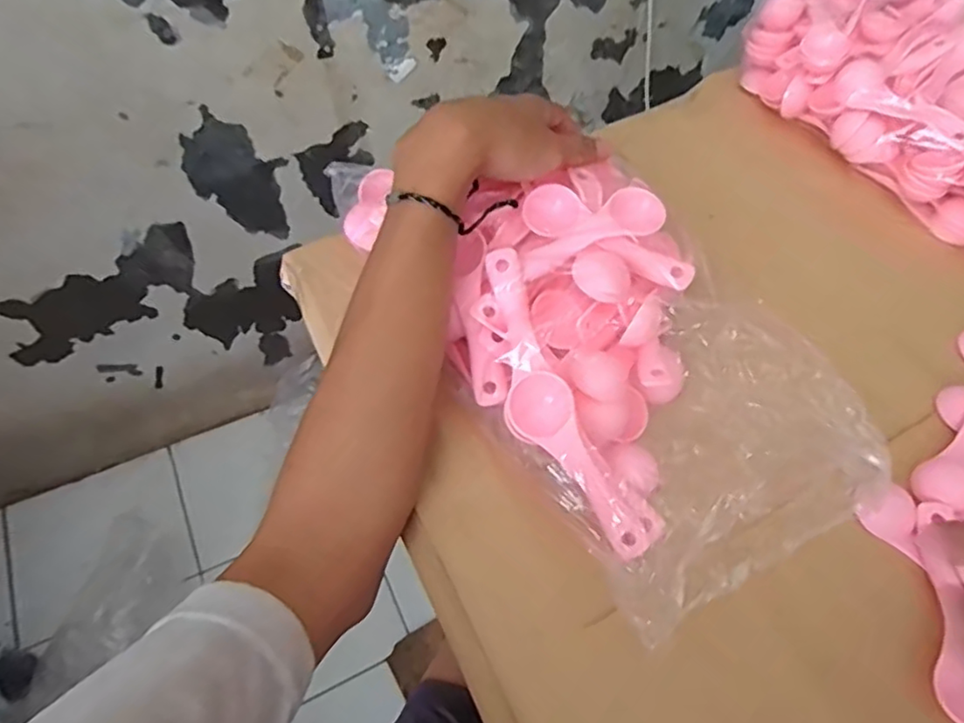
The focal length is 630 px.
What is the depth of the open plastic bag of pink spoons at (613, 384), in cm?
36.8
